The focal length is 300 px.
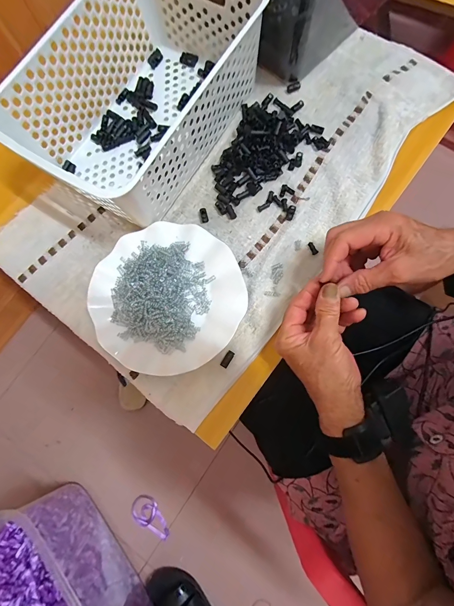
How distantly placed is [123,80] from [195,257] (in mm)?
296

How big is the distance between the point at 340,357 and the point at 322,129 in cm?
31.7

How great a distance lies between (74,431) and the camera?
2.669ft

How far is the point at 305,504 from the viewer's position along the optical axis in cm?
38.2

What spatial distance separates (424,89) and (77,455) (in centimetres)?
104.9

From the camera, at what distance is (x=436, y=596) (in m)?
0.26

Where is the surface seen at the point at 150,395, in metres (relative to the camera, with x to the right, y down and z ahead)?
(-0.092, 0.111, 0.363)

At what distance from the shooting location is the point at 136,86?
445 millimetres

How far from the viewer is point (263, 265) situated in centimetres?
38.0

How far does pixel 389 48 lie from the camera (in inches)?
17.56

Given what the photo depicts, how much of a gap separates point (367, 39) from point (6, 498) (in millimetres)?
1242

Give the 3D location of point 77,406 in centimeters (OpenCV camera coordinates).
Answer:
(-40.8, 28.2, 82.7)

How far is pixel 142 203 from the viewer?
339mm

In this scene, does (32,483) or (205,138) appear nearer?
(205,138)

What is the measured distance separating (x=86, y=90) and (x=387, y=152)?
409 millimetres

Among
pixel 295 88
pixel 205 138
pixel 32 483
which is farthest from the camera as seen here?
pixel 32 483

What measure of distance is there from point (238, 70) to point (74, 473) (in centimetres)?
94.6

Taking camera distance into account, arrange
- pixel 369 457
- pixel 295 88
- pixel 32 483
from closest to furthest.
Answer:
pixel 369 457
pixel 295 88
pixel 32 483

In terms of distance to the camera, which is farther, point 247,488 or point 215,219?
point 247,488

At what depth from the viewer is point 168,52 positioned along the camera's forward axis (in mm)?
464

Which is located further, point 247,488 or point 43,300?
point 247,488

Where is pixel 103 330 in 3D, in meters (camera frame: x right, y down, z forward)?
(-0.147, 0.033, 0.360)

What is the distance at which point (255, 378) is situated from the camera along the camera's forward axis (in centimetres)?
36.8
